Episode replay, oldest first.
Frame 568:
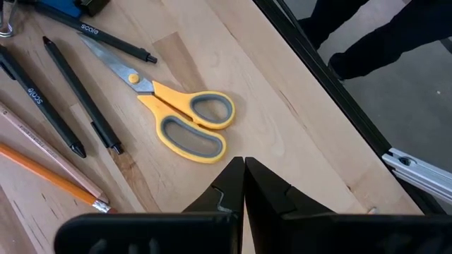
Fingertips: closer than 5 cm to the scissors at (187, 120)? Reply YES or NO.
NO
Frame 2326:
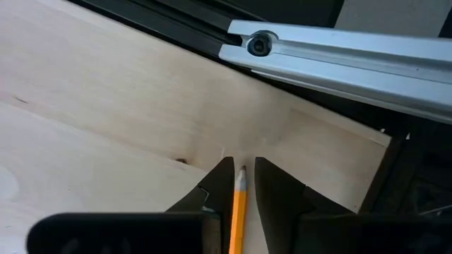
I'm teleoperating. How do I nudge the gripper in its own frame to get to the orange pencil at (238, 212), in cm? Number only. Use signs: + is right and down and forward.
-0.4, 2.8, 0.3
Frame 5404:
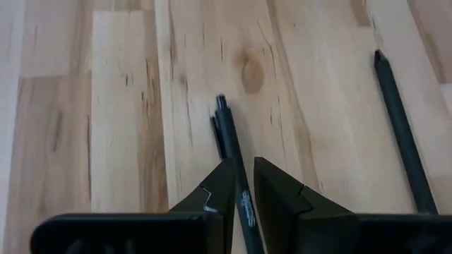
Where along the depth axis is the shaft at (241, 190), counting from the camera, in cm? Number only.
14.1
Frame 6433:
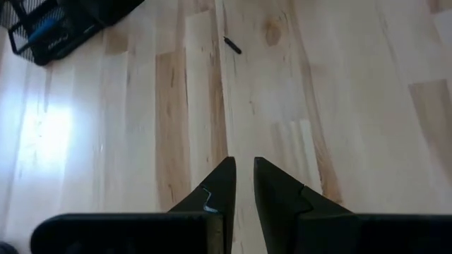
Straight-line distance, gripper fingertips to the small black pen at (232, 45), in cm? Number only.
20.3
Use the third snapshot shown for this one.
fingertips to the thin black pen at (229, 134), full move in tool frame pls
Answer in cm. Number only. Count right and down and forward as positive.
-0.9, -0.2, 4.1
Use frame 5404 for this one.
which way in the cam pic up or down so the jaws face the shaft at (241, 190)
down
